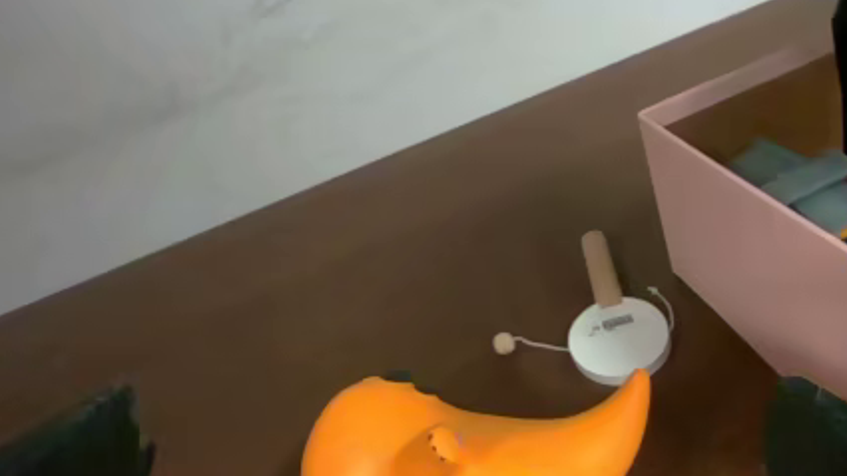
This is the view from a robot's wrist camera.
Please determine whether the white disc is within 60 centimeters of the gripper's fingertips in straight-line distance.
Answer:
Yes.
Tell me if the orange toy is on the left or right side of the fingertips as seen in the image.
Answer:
Left.
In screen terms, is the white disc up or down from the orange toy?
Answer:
Up.
